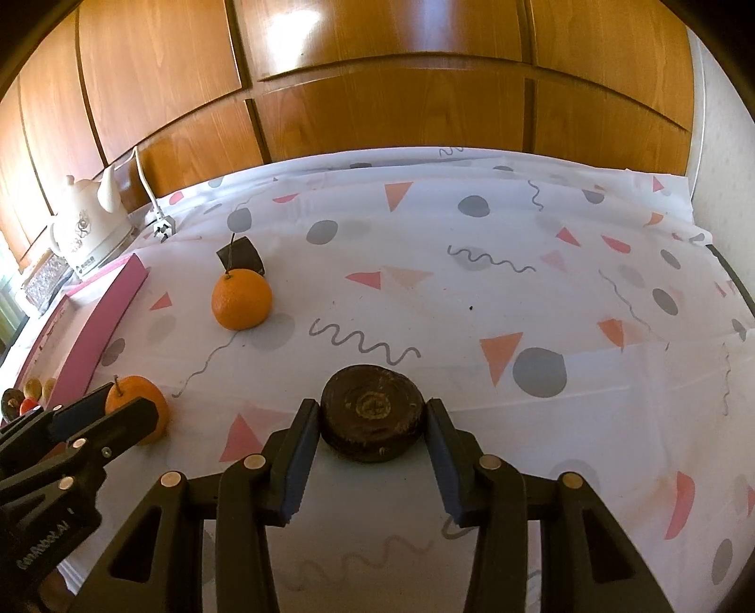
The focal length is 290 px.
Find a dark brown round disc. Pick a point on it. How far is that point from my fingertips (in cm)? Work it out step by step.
Where the fingertips would meet: at (373, 408), depth ≈ 12.9 cm
Dark brown round disc: at (373, 409), depth ≈ 10.6 cm
Forward = object depth - fingertip depth = 10.6 - 12.9 = -2.3 cm
Right of the fingertips ≈ 0.0 cm
Down from the fingertips ≈ -0.6 cm
Total distance = √(forward² + right² + down²) = √((-2.3)² + 0.0² + (-0.6)²) = 2.4 cm
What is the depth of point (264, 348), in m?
0.161
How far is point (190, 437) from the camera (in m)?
0.122
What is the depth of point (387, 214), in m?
0.246
